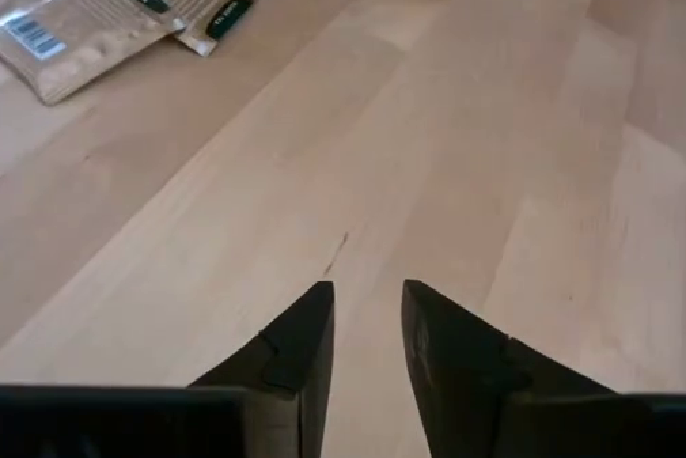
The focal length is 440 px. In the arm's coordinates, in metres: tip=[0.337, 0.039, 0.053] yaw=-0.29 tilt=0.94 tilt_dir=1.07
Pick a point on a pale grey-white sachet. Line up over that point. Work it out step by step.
Pale grey-white sachet: pixel (67, 26)
Where the gripper would land: (304, 364)
Error right in the picture ≈ -0.115 m
Error up in the picture ≈ 0.136 m
Picture right, in the arm's axes = (cos(yaw), sin(yaw)) = (cos(-0.29), sin(-0.29)) = (0.958, -0.286)
Picture up, in the arm's axes = (-sin(yaw), cos(yaw)) = (0.286, 0.958)
Move = error right × picture right + error up × picture up = -0.115 × (0.958, -0.286) + 0.136 × (0.286, 0.958) = (-0.071, 0.163) m
New position = tip + move = (0.337, 0.039) + (-0.071, 0.163) = (0.266, 0.202) m
Distance to move = √((-0.071)² + 0.163²) = 0.178 m
Lined up to begin with (within 0.02 m)? 0.178 ≥ 0.02, so no
